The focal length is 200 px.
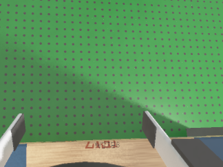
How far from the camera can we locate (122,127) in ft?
3.288

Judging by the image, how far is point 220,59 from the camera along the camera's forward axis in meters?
1.241

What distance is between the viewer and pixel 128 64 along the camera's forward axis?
1.092m

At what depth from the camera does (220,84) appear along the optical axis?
1202 mm

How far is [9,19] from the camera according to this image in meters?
0.984

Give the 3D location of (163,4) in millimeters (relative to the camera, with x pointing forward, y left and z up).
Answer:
(1234, -286, 446)

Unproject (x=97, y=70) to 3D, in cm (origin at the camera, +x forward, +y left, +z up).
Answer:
(103.9, 7.6, 6.5)

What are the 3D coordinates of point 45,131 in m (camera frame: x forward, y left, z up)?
(0.902, 0.311, -0.222)

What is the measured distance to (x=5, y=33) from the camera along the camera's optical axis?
961 mm

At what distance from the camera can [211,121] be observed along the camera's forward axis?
1.134 meters

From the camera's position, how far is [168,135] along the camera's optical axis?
1.055 metres

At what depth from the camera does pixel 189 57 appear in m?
1.194
